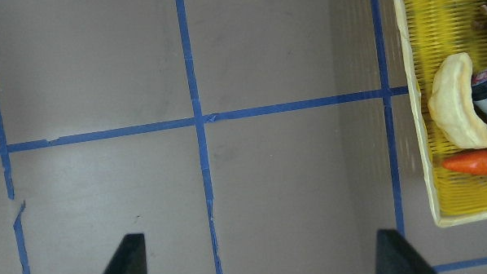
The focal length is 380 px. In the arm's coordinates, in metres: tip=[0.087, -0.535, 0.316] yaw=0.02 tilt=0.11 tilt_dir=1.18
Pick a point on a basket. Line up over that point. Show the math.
Basket: pixel (436, 17)
Going straight down, the gripper lands at: (231, 150)
Error right in the picture ≈ 0.256 m
Error up in the picture ≈ 0.160 m
Picture right, in the arm's axes = (cos(yaw), sin(yaw)) = (cos(0.02), sin(0.02)) = (1.000, 0.020)
Picture up, in the arm's axes = (-sin(yaw), cos(yaw)) = (-0.020, 1.000)
Move = error right * picture right + error up * picture up = 0.256 * (1.000, 0.020) + 0.160 * (-0.020, 1.000) = (0.253, 0.165) m
Target = tip + move = (0.087, -0.535) + (0.253, 0.165) = (0.340, -0.370) m
Length of the move = sqrt(0.253^2 + 0.165^2) = 0.302 m
Lined up before moving (within 0.02 m)? 0.302 >= 0.02, so no
